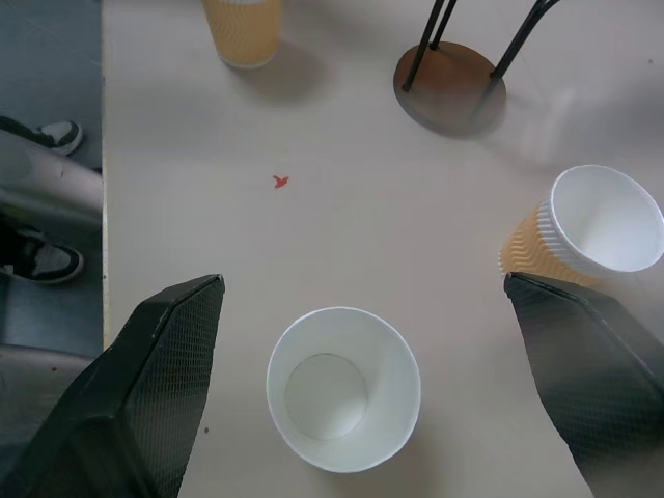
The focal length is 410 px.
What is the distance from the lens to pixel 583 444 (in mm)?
73

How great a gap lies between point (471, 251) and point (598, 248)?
8.1 cm

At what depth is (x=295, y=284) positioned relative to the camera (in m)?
0.282

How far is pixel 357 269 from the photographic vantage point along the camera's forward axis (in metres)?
0.292

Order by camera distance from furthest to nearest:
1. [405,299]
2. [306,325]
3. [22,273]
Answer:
[22,273], [405,299], [306,325]

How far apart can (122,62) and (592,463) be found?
39.9 cm

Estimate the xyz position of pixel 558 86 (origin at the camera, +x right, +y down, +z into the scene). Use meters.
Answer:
(0.222, -0.155, 0.385)

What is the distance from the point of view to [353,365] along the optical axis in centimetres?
26.5

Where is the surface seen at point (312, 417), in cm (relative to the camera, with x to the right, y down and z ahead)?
(-0.9, 10.4, 25.1)

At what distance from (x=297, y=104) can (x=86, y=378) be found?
31.4cm

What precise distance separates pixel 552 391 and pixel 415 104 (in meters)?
0.314

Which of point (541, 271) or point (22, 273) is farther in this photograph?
point (22, 273)

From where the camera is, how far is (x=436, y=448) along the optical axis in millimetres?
250

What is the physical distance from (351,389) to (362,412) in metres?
0.015

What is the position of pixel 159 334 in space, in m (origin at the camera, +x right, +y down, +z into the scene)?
(-0.028, 0.015, 0.069)

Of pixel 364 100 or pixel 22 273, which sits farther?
pixel 22 273

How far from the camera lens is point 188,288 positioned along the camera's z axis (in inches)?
3.36

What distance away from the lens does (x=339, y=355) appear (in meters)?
0.265

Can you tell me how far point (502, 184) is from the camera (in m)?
0.335

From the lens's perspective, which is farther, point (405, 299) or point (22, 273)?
point (22, 273)

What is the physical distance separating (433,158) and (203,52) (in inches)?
8.62

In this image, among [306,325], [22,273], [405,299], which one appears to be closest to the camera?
[306,325]

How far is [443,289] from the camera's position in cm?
29.3
